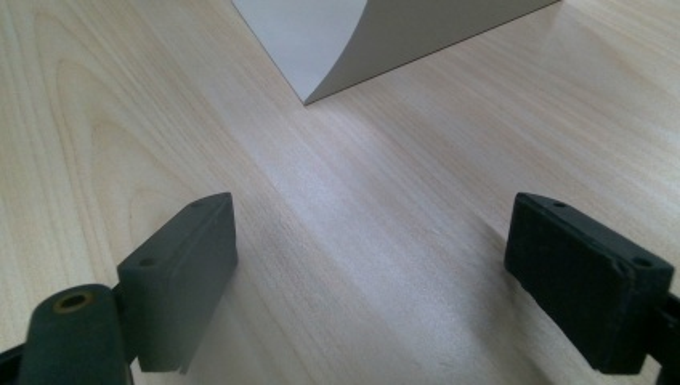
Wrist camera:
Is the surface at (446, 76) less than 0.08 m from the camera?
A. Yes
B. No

B.

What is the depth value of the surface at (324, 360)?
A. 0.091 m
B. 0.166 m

A.

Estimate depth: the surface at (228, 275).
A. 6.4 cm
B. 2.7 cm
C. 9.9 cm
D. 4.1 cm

C.

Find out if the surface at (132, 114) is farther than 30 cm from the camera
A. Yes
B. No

B.

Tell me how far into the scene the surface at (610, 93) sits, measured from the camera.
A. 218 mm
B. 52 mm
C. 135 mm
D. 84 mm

C.

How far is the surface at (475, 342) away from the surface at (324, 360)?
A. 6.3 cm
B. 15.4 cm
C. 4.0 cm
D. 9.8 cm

C.

